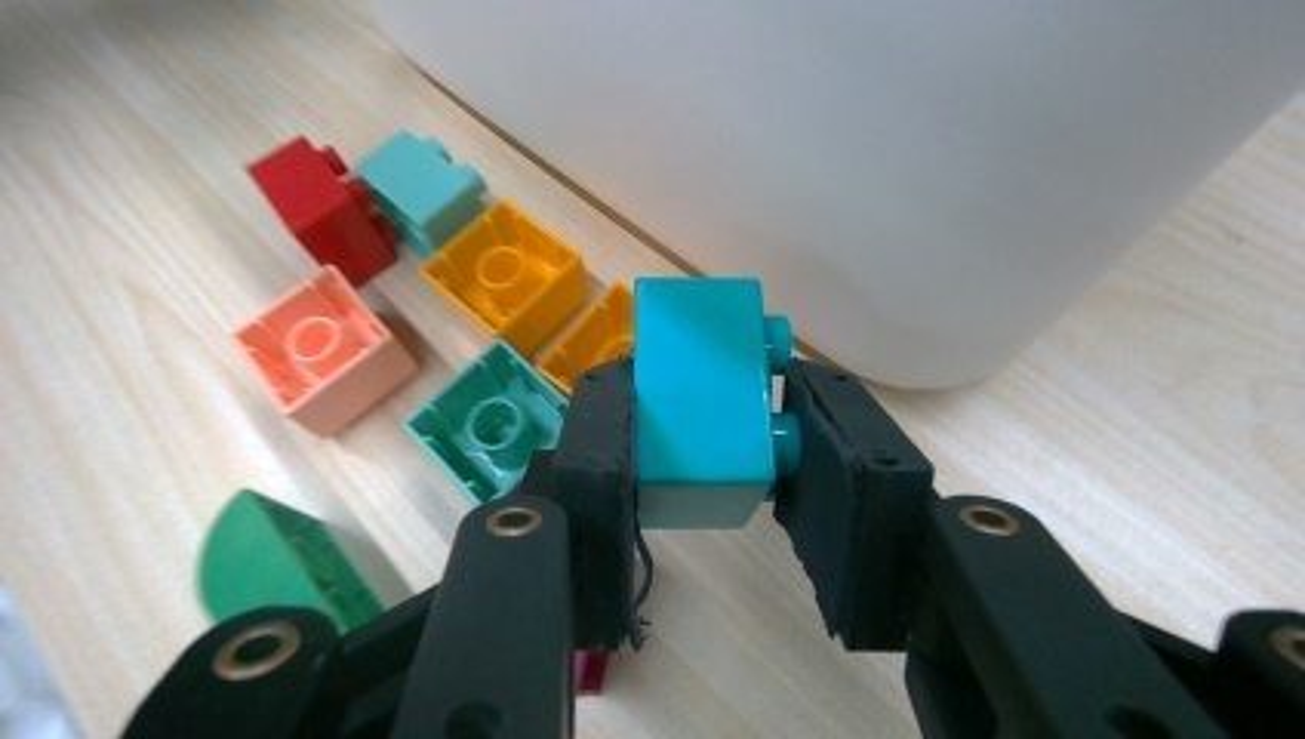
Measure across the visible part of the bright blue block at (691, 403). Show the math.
Physical span ≈ 1.9 cm
Endpoints: (638, 403), (770, 403)
Span in the image = 770 - 638 = 132 px
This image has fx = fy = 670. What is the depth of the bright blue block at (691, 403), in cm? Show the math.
Distance = focal length · physical span / span in the image = 670 · 1.9 / 132 = 9.6 cm
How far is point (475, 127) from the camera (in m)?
0.23
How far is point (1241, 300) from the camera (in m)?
0.18
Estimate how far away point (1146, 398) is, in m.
0.17
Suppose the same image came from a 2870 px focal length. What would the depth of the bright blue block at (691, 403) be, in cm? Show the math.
Distance = focal length · physical span / span in the image = 2870 · 1.9 / 132 = 41.3 cm
